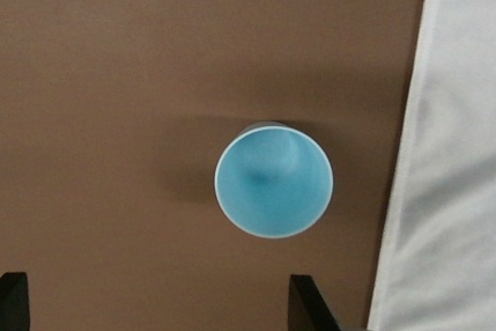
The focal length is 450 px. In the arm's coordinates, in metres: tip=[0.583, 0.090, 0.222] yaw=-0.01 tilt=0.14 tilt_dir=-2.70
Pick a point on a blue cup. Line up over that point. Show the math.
Blue cup: pixel (273, 181)
Going straight down, the gripper lands at: (206, 166)
Gap right in the image ≈ 0.056 m
Gap up in the image ≈ -0.012 m
Image right, in the arm's axes = (cos(yaw), sin(yaw)) = (cos(-0.01), sin(-0.01)) = (1.000, -0.010)
Image up, in the arm's axes = (-sin(yaw), cos(yaw)) = (0.010, 1.000)
Move = gap right × image right + gap up × image up = 0.056 × (1.000, -0.010) + (-0.012) × (0.010, 1.000) = (0.056, -0.013) m
Target = tip + move = (0.583, 0.090) + (0.056, -0.013) = (0.639, 0.077) m
Length of the move = √(0.056² + (-0.013)²) = 0.057 m
Lined up already (within 0.02 m)? 0.057 ≥ 0.02, so no
